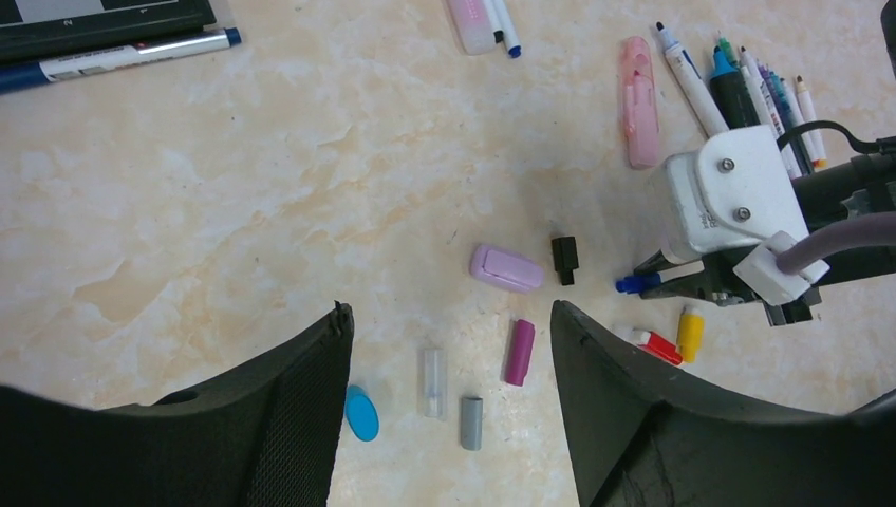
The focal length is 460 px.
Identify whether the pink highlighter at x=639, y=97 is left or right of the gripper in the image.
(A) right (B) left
A
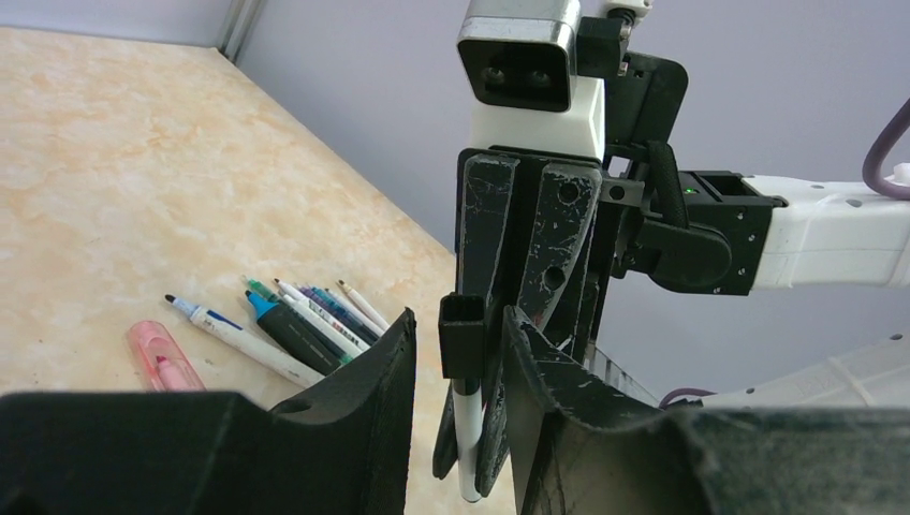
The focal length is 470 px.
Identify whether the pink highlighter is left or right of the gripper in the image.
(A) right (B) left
B
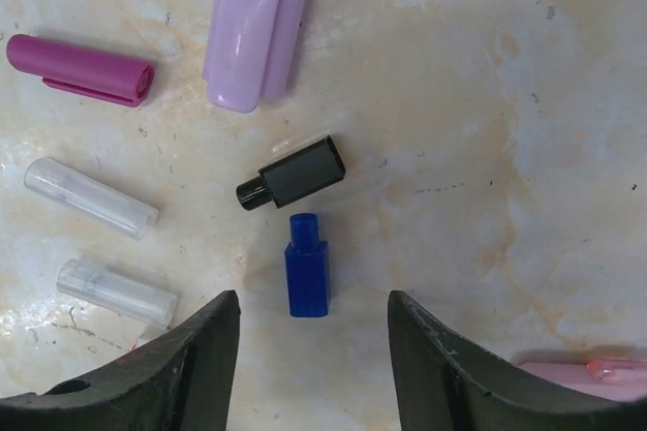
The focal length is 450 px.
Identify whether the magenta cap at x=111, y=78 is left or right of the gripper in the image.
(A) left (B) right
A
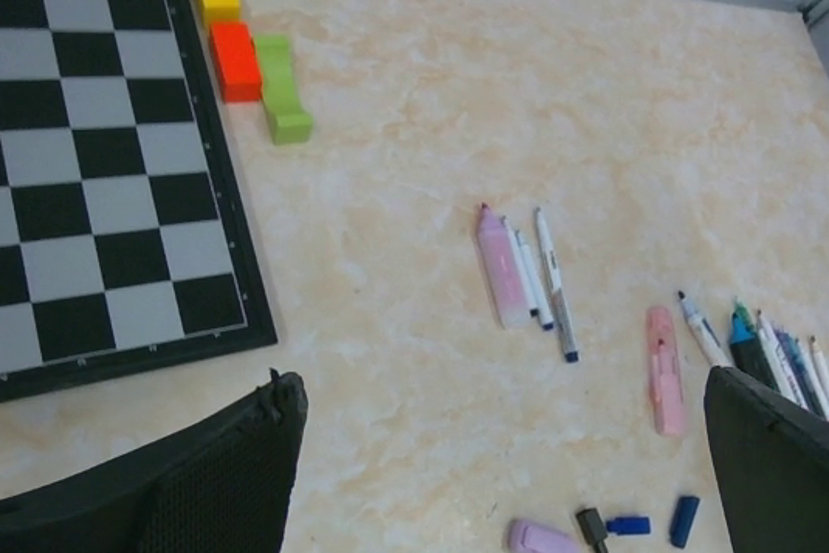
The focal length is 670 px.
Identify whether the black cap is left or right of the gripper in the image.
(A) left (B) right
B
